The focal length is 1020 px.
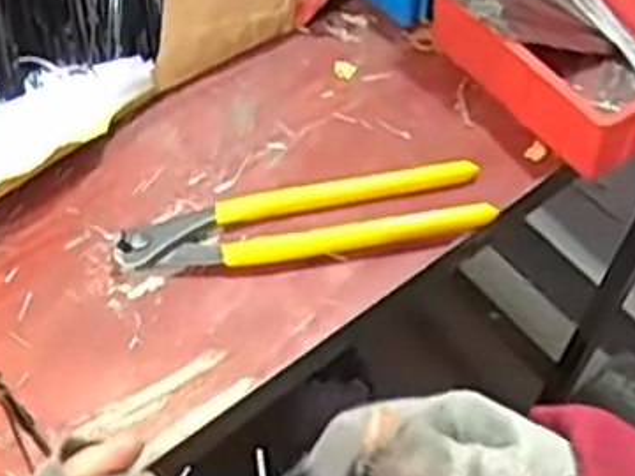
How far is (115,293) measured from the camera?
20.77 inches

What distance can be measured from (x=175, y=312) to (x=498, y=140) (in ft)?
0.695

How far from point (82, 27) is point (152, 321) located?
0.181 metres

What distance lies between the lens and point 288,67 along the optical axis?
612 millimetres

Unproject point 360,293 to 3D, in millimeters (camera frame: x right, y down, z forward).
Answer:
(22, 29, 529)

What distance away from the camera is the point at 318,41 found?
62.3 centimetres

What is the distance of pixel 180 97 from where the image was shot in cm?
59.5

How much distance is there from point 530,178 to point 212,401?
0.215 m

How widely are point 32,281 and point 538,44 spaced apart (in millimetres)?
303

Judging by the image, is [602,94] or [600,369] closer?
[602,94]

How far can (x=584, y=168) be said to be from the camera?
1.806 ft

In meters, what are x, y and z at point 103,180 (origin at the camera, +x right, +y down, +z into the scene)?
(-0.121, -0.032, 0.569)

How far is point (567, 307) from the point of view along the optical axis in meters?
1.263

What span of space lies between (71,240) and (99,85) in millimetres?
91

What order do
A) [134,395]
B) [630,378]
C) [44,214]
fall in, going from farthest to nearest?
[630,378] > [44,214] > [134,395]

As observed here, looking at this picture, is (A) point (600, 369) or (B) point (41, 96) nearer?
(B) point (41, 96)

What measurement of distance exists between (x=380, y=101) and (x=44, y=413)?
259 millimetres

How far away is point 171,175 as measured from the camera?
0.567 meters

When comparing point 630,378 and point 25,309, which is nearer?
point 25,309

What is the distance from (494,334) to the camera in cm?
117.1

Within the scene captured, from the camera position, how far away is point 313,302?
529 mm

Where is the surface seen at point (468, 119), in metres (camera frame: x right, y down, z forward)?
(0.086, -0.068, 0.593)

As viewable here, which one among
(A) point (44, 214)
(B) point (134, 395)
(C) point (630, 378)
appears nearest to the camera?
(B) point (134, 395)
